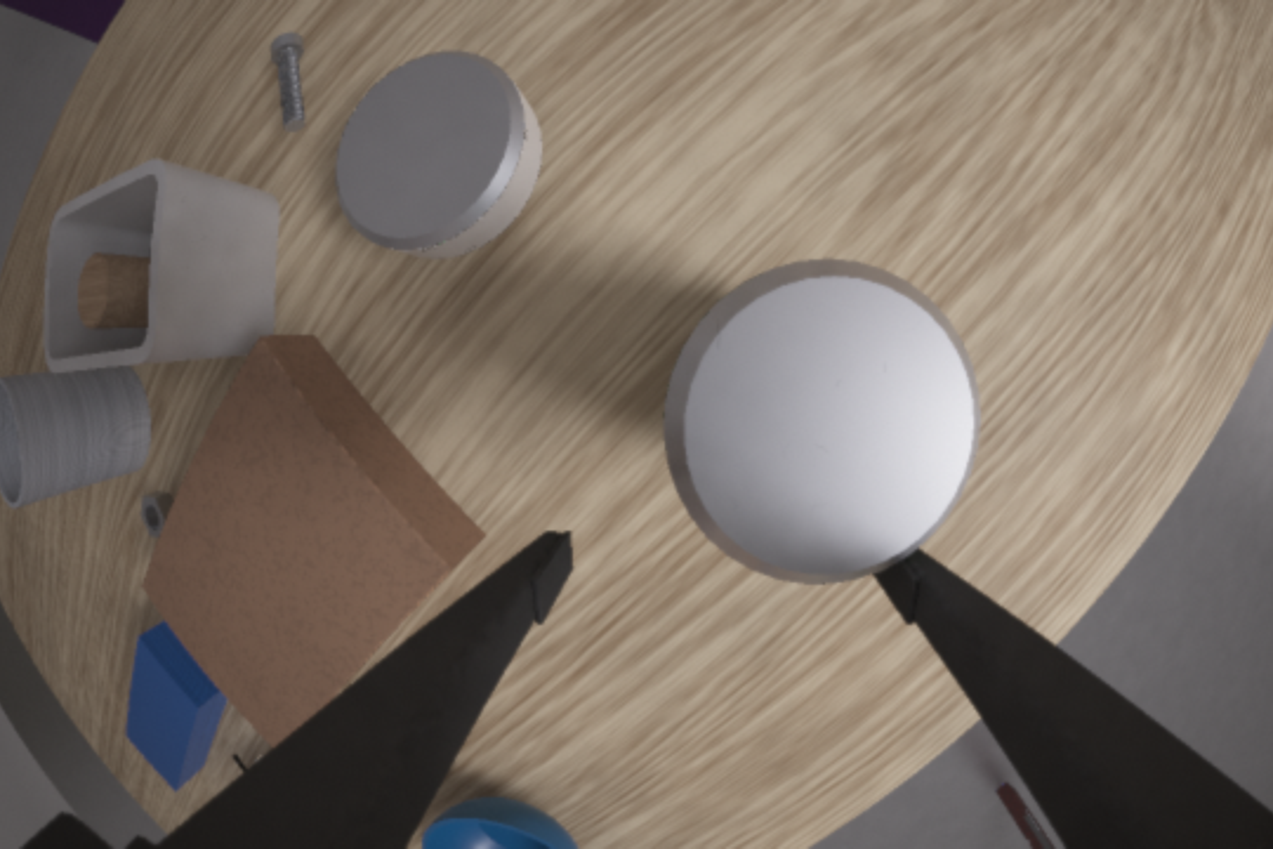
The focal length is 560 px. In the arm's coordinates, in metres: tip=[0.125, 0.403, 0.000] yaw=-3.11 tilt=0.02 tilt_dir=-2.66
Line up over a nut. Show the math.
Nut: pixel (152, 510)
Where the gripper would land: (710, 468)
Offset right in the image ≈ -0.340 m
Offset up in the image ≈ -0.036 m
Image right, in the arm's axes = (cos(yaw), sin(yaw)) = (cos(-3.11), sin(-3.11)) = (-1.000, -0.032)
Image up, in the arm's axes = (-sin(yaw), cos(yaw)) = (0.032, -1.000)
Move = offset right * image right + offset up * image up = -0.340 * (-1.000, -0.032) + (-0.036) * (0.032, -1.000) = (0.339, 0.047) m
Target = tip + move = (0.125, 0.403) + (0.339, 0.047) = (0.464, 0.450) m
Length of the move = sqrt(0.339^2 + 0.047^2) = 0.342 m
Lined up before moving (within 0.02 m)? 0.342 >= 0.02, so no
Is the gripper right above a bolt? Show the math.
Bolt: pixel (288, 62)
Where the gripper would land: (710, 468)
Offset right in the image ≈ -0.211 m
Offset up in the image ≈ 0.203 m
Image right, in the arm's axes = (cos(yaw), sin(yaw)) = (cos(-3.11), sin(-3.11)) = (-1.000, -0.032)
Image up, in the arm's axes = (-sin(yaw), cos(yaw)) = (0.032, -1.000)
Move = offset right * image right + offset up * image up = -0.211 * (-1.000, -0.032) + 0.203 * (0.032, -1.000) = (0.217, -0.196) m
Target = tip + move = (0.125, 0.403) + (0.217, -0.196) = (0.342, 0.207) m
Length of the move = sqrt(0.217^2 + (-0.196)^2) = 0.292 m
Lined up (within 0.02 m)? 0.292 >= 0.02, so no
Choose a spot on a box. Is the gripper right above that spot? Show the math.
Box: pixel (298, 536)
Where the gripper would land: (710, 468)
Offset right in the image ≈ -0.173 m
Offset up in the image ≈ -0.025 m
Image right, in the arm's axes = (cos(yaw), sin(yaw)) = (cos(-3.11), sin(-3.11)) = (-1.000, -0.032)
Image up, in the arm's axes = (-sin(yaw), cos(yaw)) = (0.032, -1.000)
Move = offset right * image right + offset up * image up = -0.173 * (-1.000, -0.032) + (-0.025) * (0.032, -1.000) = (0.172, 0.031) m
Target = tip + move = (0.125, 0.403) + (0.172, 0.031) = (0.297, 0.434) m
Length of the move = sqrt(0.172^2 + 0.031^2) = 0.175 m
Lined up (within 0.02 m)? 0.175 >= 0.02, so no
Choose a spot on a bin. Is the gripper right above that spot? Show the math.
Bin: pixel (192, 267)
Where the gripper would land: (710, 468)
Offset right in the image ≈ -0.213 m
Offset up in the image ≈ 0.090 m
Image right, in the arm's axes = (cos(yaw), sin(yaw)) = (cos(-3.11), sin(-3.11)) = (-1.000, -0.032)
Image up, in the arm's axes = (-sin(yaw), cos(yaw)) = (0.032, -1.000)
Move = offset right * image right + offset up * image up = -0.213 * (-1.000, -0.032) + 0.090 * (0.032, -1.000) = (0.216, -0.083) m
Target = tip + move = (0.125, 0.403) + (0.216, -0.083) = (0.341, 0.320) m
Length of the move = sqrt(0.216^2 + (-0.083)^2) = 0.231 m
Lined up (within 0.02 m)? 0.231 >= 0.02, so no
